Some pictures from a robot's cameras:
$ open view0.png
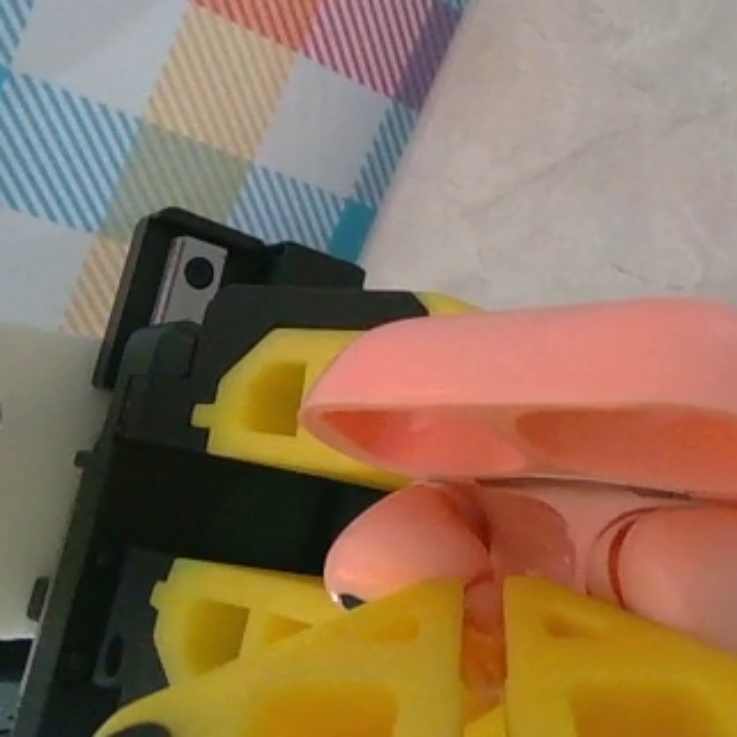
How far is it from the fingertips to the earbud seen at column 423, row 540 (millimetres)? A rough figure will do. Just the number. 11
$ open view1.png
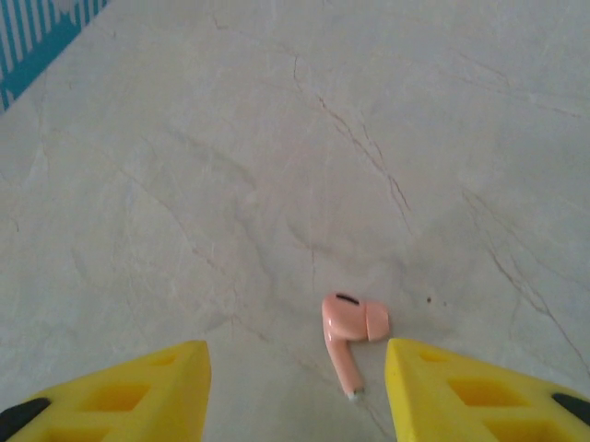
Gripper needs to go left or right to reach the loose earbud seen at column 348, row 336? right
